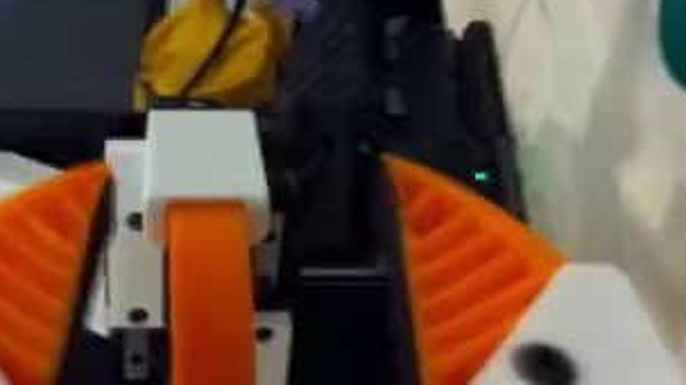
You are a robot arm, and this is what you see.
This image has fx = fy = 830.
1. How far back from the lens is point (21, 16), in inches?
83.2 inches
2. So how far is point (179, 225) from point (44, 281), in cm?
2.4 centimetres
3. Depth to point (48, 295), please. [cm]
12.7 centimetres
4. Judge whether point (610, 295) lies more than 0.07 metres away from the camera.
yes
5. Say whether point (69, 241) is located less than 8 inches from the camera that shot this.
yes
